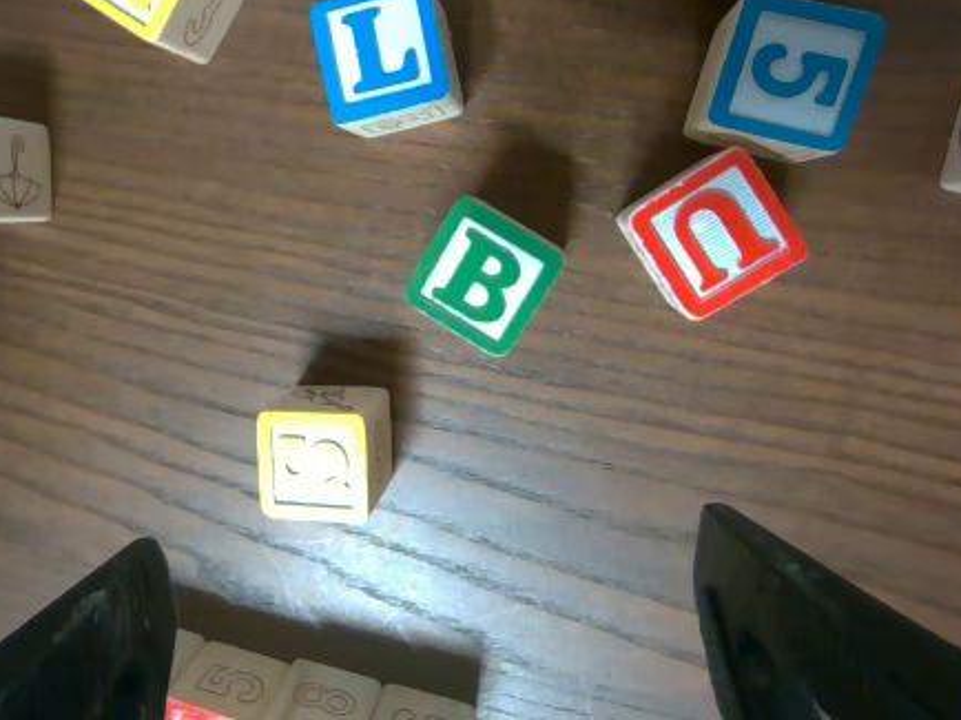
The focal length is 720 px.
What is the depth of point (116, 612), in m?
0.08
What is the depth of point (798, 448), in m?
0.20
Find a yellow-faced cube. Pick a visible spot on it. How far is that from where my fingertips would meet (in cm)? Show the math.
Where the fingertips would meet: pixel (408, 581), depth ≈ 9.5 cm
Yellow-faced cube: pixel (324, 428), depth ≈ 18.9 cm
Forward = object depth - fingertip depth = 18.9 - 9.5 = 9.4 cm
Right of the fingertips ≈ -2.2 cm
Down from the fingertips ≈ -0.6 cm
Distance = sqrt(forward^2 + right^2 + down^2) = sqrt(9.4^2 + (-2.2)^2 + (-0.6)^2) = 9.7 cm
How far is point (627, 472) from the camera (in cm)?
20.5
